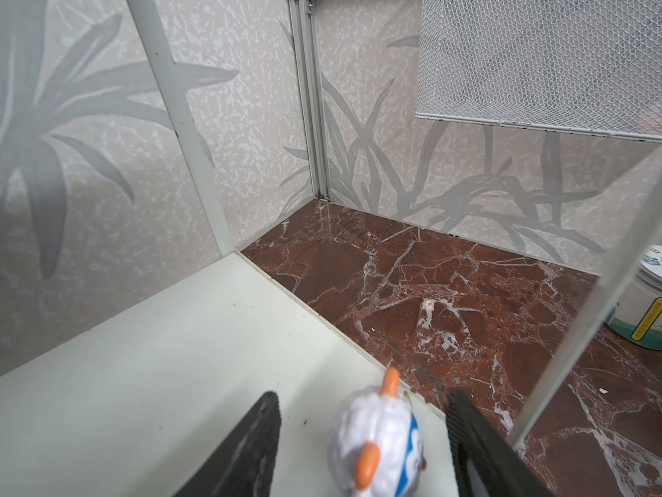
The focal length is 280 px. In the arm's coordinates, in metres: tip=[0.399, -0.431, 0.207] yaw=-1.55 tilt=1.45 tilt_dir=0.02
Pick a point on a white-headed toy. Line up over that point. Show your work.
White-headed toy: pixel (377, 463)
Spot straight below the gripper: (361, 408)
Gap right in the picture ≈ 0.005 m
Gap up in the picture ≈ -0.019 m
Picture right, in the arm's axes = (cos(yaw), sin(yaw)) = (cos(-1.55), sin(-1.55)) = (0.021, -1.000)
Picture up, in the arm's axes = (-sin(yaw), cos(yaw)) = (1.000, 0.021)
Move = gap right × picture right + gap up × picture up = 0.005 × (0.021, -1.000) + (-0.019) × (1.000, 0.021) = (-0.019, -0.005) m
Goal = tip + move = (0.399, -0.431) + (-0.019, -0.005) = (0.380, -0.436) m
Distance to move = √((-0.019)² + (-0.005)²) = 0.01965 m
Lined up before moving (within 0.02 m)? 0.01965 < 0.02, so yes
